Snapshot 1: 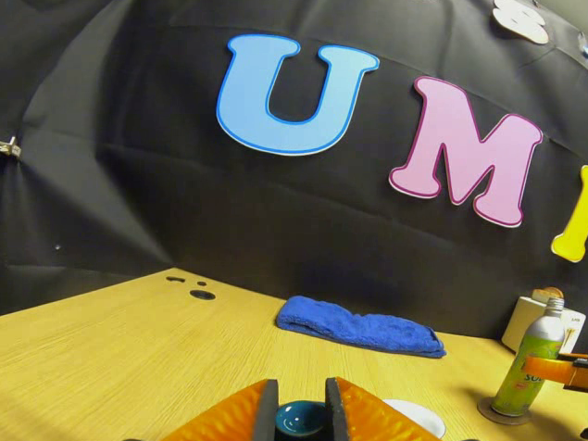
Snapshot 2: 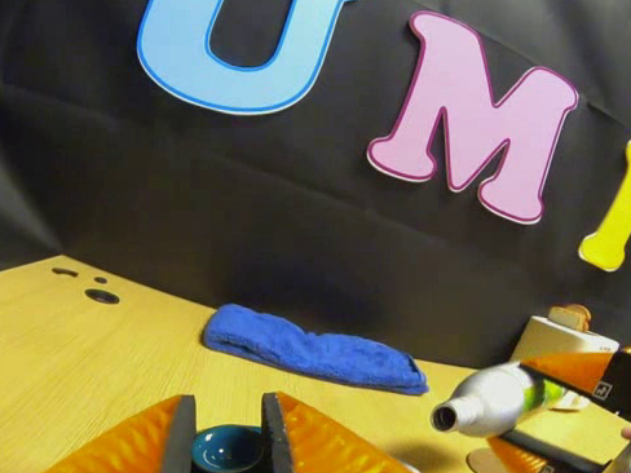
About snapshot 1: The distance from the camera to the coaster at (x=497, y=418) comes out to two hundred seventeen millimetres.
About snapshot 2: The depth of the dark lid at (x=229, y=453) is one hundred ten millimetres.
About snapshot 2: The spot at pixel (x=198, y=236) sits six hundred thirty-one millimetres from the camera.
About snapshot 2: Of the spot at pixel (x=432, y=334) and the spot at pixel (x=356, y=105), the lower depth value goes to the spot at pixel (x=356, y=105).
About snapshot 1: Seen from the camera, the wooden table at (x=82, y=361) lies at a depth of two hundred seven millimetres.
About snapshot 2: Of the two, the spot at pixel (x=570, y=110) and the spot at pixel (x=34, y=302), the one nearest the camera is the spot at pixel (x=34, y=302).
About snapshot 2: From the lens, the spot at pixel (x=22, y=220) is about five hundred seventy-nine millimetres away.
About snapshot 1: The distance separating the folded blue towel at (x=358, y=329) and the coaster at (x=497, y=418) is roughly three hundred thirty-one millimetres.
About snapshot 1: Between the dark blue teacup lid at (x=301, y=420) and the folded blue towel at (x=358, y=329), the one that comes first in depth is the dark blue teacup lid.
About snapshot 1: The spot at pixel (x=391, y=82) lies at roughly five hundred sixty-four millimetres from the camera.
